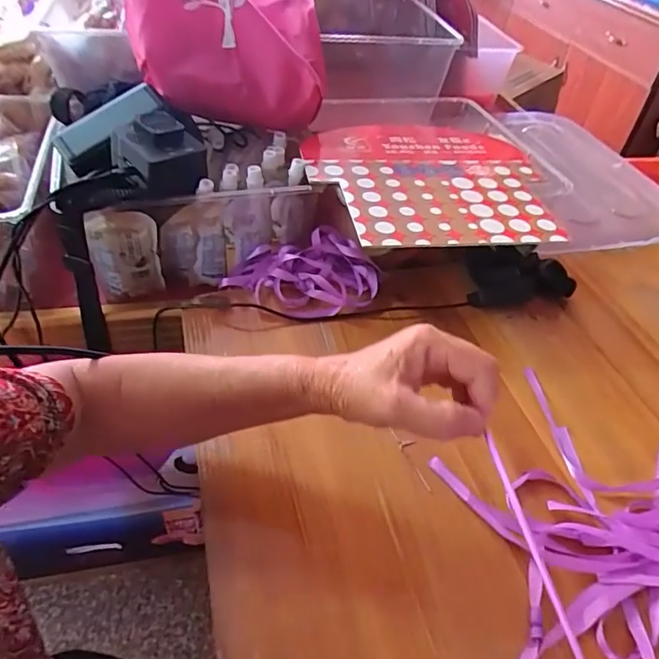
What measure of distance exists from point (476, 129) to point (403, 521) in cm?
57.9

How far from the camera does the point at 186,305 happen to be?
587mm

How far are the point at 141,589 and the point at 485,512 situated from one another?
0.894 m

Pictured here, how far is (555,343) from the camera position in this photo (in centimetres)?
57.3

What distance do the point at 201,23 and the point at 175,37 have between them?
0.072 meters

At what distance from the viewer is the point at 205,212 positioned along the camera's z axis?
604 mm

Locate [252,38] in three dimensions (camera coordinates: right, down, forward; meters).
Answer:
(-0.093, -0.353, 0.635)

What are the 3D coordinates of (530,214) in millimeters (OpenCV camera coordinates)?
(222, -127, 579)

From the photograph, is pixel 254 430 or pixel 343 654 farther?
pixel 254 430

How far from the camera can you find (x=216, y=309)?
0.575 meters

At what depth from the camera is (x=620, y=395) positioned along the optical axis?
52.6cm

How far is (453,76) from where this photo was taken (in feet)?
3.786

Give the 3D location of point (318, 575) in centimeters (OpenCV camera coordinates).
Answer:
(-0.8, 18.2, 38.7)

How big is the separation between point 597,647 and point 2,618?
38.2 centimetres

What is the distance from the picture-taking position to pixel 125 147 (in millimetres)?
548

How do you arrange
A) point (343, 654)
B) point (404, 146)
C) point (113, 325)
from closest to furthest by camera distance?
point (343, 654)
point (113, 325)
point (404, 146)

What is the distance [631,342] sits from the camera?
584mm

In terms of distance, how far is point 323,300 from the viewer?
58.6cm

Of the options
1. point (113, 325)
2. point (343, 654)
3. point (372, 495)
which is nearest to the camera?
point (343, 654)

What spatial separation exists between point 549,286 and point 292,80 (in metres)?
0.396

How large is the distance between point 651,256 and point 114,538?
1022 millimetres

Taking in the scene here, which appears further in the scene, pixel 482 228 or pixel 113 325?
pixel 113 325
